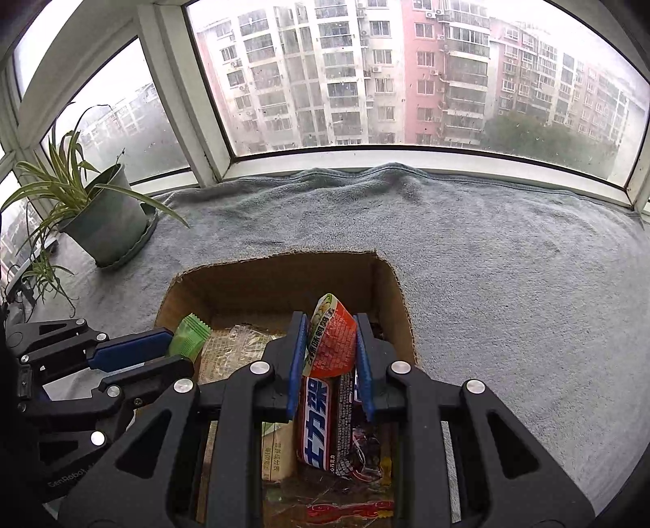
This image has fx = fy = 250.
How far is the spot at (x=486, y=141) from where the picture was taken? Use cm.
~28.8 cm
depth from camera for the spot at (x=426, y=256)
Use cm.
~23.2 cm
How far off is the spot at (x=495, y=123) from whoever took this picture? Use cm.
~26.3 cm
